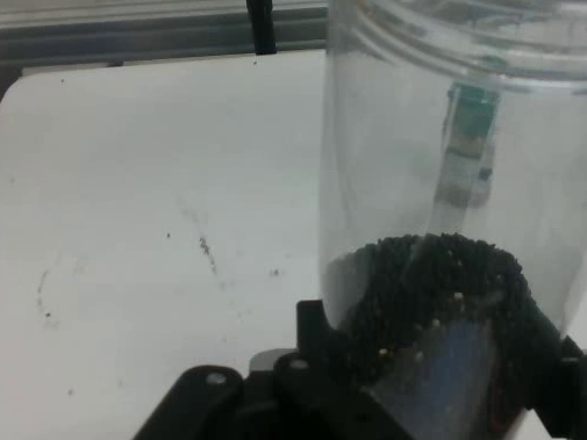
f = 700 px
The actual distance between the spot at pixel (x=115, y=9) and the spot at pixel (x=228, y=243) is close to 20.3 inches.
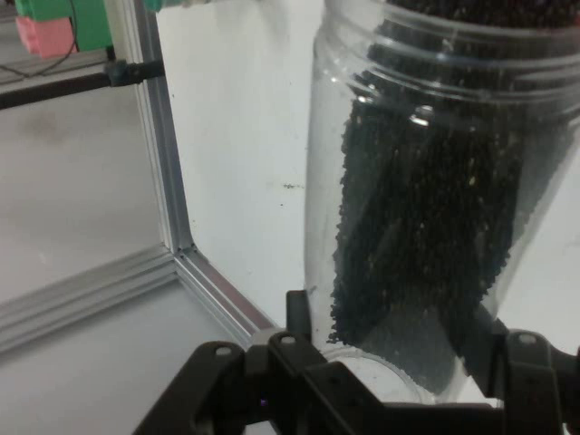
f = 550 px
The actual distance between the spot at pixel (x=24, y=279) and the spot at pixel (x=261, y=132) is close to 30.6 inches.
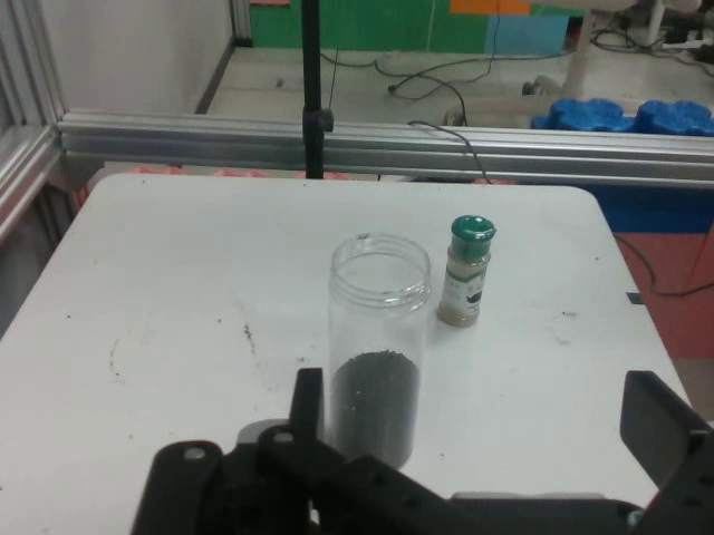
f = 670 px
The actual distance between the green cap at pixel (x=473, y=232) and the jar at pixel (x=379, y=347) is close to 7.6 inches.
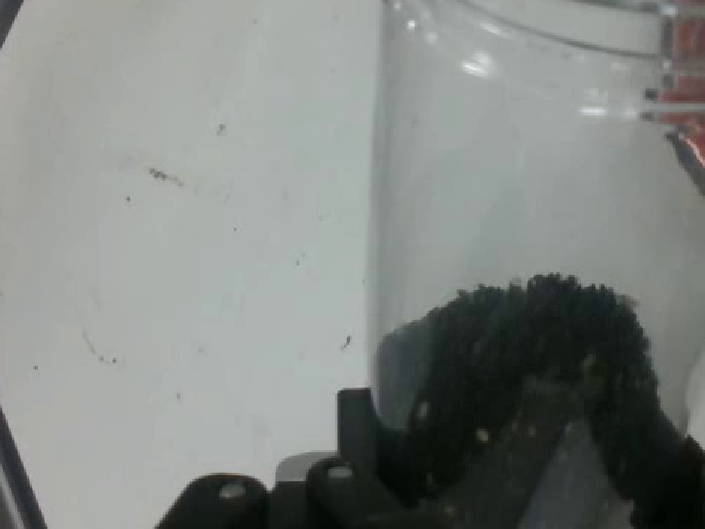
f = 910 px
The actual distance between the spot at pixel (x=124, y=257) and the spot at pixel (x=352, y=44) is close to 8.0 inches.
